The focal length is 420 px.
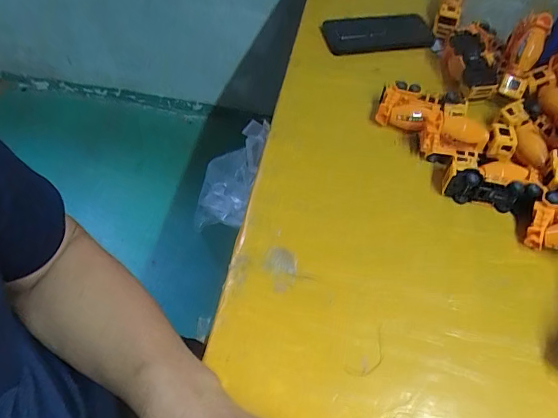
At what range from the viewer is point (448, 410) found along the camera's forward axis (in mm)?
344

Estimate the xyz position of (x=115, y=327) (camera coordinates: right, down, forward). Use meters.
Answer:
(-0.129, 0.093, 0.329)

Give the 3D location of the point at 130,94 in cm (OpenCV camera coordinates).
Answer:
(-54.0, -41.8, 151.8)

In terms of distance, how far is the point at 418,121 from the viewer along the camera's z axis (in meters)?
0.52

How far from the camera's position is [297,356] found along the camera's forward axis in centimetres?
36.4

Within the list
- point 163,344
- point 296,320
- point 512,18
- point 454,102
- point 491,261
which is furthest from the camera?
point 512,18

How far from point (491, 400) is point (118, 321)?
1.037ft

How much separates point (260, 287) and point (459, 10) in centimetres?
52.1

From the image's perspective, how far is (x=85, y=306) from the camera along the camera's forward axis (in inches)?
13.32

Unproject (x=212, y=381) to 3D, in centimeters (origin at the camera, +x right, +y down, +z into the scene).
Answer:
(-5.1, 13.3, 32.0)

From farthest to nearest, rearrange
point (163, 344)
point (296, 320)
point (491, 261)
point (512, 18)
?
point (512, 18) > point (491, 261) > point (296, 320) > point (163, 344)

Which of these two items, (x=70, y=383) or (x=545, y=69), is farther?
(x=545, y=69)

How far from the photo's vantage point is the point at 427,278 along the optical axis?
0.41 meters

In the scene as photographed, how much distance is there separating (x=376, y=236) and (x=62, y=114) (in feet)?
5.01

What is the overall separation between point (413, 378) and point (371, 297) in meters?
0.08

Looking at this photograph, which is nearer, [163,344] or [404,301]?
[163,344]

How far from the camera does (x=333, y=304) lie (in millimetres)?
393

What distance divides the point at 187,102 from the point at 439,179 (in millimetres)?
1165

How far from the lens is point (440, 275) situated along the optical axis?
0.41m

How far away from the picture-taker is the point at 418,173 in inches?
19.64

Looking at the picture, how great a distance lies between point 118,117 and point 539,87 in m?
1.40

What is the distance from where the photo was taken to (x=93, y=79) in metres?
1.51

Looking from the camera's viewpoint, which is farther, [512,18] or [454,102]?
[512,18]
